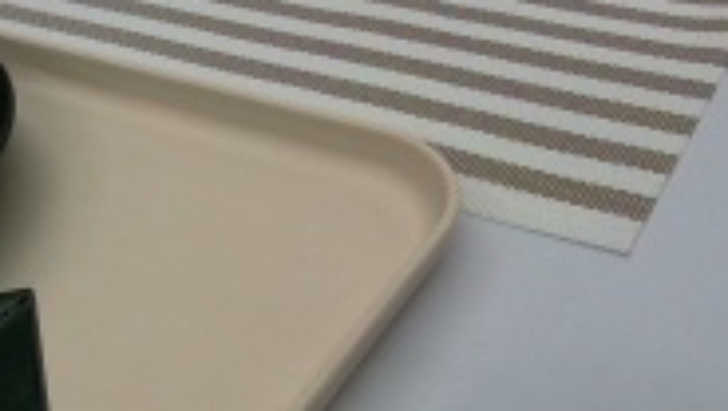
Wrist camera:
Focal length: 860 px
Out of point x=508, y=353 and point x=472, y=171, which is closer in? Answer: In this photo, of point x=508, y=353 and point x=472, y=171, the one closer to the camera is point x=508, y=353.
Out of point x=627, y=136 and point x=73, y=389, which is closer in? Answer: In this photo, of point x=627, y=136 and point x=73, y=389, the one closer to the camera is point x=73, y=389.
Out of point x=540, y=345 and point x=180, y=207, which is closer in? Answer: In this photo, of point x=540, y=345 and point x=180, y=207, the one closer to the camera is point x=540, y=345.
